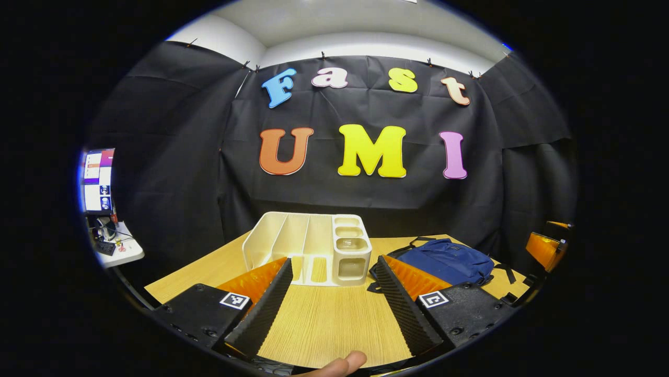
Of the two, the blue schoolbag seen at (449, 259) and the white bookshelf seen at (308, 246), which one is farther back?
the white bookshelf

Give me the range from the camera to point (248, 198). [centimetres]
~82.4 centimetres

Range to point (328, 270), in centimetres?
~46.2 centimetres

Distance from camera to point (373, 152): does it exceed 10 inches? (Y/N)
Y

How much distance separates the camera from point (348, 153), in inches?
~31.0 inches

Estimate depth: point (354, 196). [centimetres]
~78.7 centimetres

